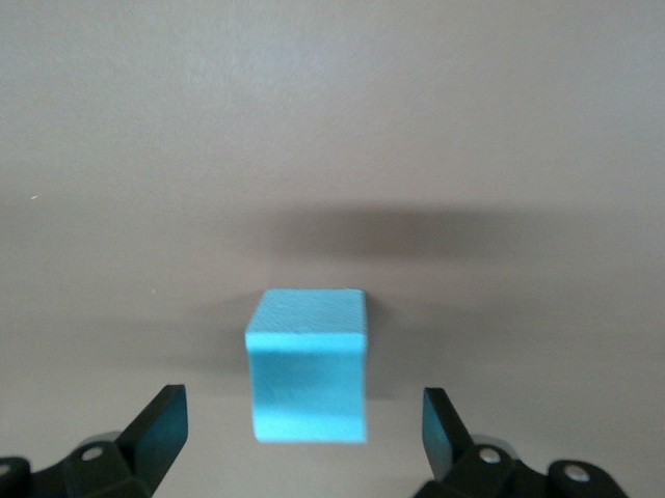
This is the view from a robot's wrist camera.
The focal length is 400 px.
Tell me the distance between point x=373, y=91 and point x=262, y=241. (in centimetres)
10.5 cm
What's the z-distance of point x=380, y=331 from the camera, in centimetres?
25.4 cm
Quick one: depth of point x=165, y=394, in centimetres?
13.8 cm
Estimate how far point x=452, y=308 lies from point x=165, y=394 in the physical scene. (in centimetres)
17.2 cm
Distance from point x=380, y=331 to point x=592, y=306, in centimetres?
13.1 cm
